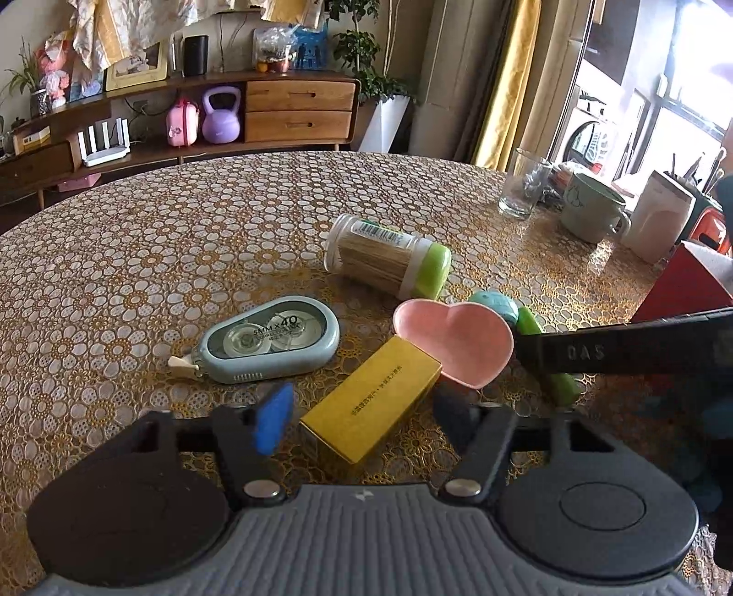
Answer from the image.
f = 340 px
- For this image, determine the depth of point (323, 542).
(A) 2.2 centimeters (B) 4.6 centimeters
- (B)
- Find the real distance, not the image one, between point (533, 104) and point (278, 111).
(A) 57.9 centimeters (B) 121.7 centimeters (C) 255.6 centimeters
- (B)
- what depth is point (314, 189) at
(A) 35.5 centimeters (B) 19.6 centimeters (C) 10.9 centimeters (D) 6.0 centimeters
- (A)
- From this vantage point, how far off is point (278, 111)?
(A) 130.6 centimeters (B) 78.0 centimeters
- (A)
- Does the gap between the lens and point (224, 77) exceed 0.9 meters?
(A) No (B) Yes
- (B)
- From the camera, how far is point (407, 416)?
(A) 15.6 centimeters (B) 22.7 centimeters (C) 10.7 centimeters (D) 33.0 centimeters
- (A)
